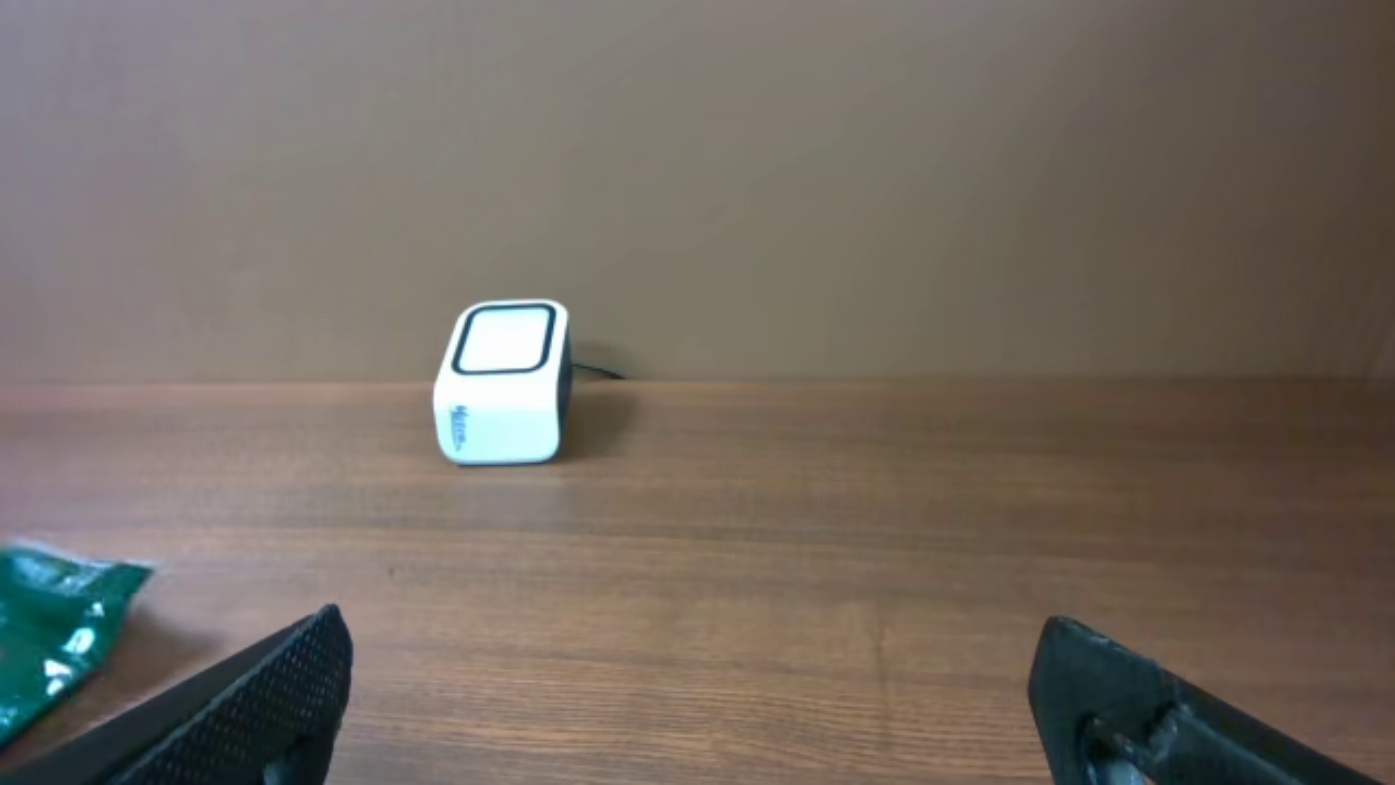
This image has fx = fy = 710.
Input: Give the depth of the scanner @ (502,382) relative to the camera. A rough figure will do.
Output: about 51 cm
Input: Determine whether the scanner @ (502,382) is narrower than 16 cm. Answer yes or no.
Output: yes
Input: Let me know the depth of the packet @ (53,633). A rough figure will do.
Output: about 34 cm
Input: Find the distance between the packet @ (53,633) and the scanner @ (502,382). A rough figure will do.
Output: about 27 cm
